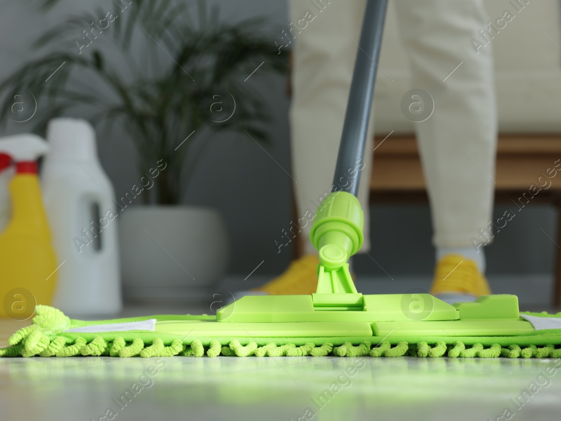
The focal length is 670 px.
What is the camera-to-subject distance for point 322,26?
3.37ft

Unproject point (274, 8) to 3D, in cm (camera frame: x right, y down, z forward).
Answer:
(-2, -61, 201)

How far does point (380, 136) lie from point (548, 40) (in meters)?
0.76

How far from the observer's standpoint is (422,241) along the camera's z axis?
1.85 m

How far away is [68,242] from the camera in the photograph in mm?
1246

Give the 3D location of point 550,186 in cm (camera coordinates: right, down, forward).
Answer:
(55, -5, 135)

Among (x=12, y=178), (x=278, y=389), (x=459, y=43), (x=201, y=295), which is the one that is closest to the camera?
(x=278, y=389)

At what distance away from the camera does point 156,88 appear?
169 cm

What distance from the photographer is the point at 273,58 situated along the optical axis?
1.74 meters

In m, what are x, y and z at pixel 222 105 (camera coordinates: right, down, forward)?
(-0.15, -0.28, 1.78)

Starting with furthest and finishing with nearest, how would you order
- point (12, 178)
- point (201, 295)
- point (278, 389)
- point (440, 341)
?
point (201, 295) → point (12, 178) → point (440, 341) → point (278, 389)

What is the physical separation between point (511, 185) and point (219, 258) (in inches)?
28.5

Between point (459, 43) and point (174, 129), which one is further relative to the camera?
point (174, 129)

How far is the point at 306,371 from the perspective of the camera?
1.46 feet

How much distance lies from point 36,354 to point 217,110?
4.28ft

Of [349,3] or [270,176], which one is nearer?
[349,3]

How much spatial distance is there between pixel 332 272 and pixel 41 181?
841mm

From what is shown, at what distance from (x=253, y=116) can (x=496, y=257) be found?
0.78 m

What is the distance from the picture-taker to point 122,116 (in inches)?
77.2

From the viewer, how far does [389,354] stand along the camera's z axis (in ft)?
1.69

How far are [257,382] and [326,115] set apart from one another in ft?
2.29

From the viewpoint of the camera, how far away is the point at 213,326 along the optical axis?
545mm

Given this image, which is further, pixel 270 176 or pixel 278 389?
pixel 270 176
